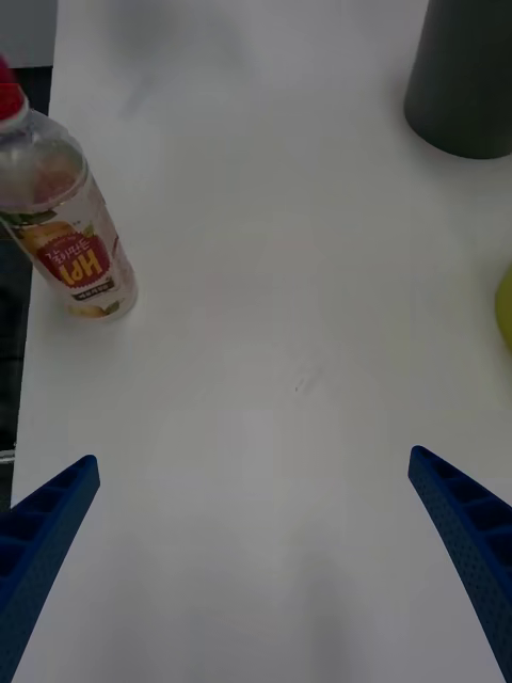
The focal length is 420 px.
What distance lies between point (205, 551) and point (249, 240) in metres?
0.280

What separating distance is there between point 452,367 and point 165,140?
15.30 inches

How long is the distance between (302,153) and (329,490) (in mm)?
365

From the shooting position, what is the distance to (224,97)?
514mm

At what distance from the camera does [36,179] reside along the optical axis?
0.235 m

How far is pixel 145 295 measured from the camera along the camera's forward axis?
15.08 inches

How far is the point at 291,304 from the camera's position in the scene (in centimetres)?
38.8

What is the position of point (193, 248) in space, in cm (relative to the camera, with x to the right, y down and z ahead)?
(-5.7, -9.4, 41.1)

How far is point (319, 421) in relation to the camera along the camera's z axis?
0.341 metres

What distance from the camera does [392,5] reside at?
2.016ft

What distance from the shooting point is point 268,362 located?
14.24 inches

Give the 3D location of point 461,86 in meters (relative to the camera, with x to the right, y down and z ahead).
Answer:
(0.213, -0.262, 0.420)

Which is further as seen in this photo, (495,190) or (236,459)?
(495,190)

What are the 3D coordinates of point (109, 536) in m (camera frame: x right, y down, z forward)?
(-0.100, 0.135, 0.294)

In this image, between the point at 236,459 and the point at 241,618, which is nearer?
the point at 241,618

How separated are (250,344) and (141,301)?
4.18 inches

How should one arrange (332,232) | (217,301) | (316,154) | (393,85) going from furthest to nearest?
(393,85)
(316,154)
(332,232)
(217,301)

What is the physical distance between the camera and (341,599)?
28.7cm

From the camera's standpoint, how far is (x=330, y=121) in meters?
0.500

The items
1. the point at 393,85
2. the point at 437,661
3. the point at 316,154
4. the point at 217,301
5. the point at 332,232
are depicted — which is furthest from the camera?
the point at 393,85

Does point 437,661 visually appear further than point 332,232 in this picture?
No

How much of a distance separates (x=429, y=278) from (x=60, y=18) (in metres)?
0.591

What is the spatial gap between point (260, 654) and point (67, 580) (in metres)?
0.137
